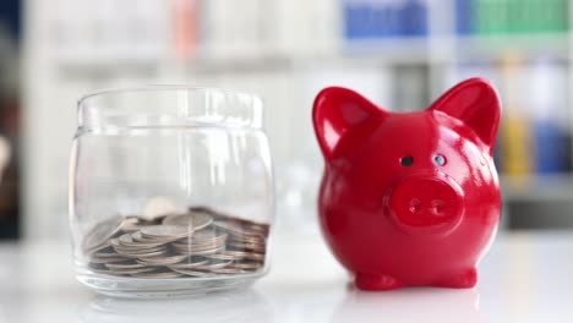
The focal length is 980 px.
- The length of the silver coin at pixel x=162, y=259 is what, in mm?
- 23 millimetres.
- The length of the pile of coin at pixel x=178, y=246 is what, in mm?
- 85 millimetres.
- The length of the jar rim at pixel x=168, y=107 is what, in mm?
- 91 millimetres.
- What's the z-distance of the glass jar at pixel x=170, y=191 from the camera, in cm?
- 51.6 centimetres.
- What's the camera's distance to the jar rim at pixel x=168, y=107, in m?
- 0.484 metres.
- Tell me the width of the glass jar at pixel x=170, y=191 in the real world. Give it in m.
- 0.102 metres.
